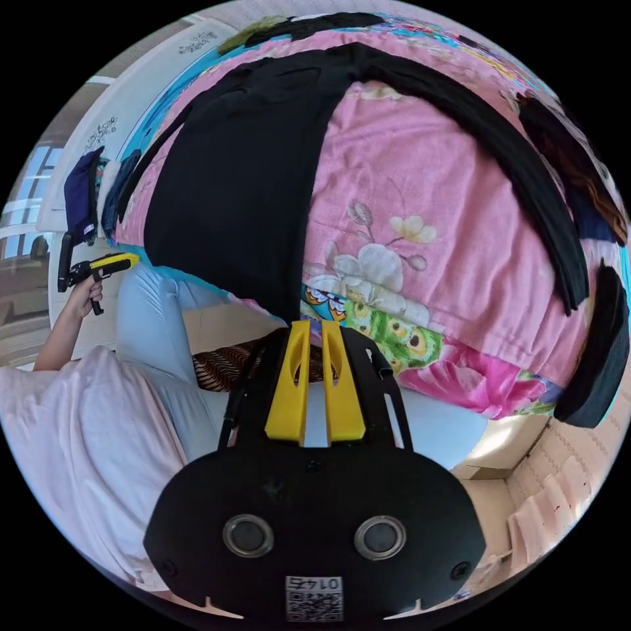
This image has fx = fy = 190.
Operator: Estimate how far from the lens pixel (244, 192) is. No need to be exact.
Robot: Close to 21 cm.
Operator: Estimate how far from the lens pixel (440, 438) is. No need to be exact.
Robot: Close to 17 cm.
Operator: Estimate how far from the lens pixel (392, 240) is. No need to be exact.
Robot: Close to 17 cm.
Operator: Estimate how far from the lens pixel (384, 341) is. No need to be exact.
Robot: Close to 21 cm.
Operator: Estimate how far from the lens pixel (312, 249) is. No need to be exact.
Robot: Close to 20 cm.
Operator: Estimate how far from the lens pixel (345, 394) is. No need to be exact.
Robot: Close to 7 cm.
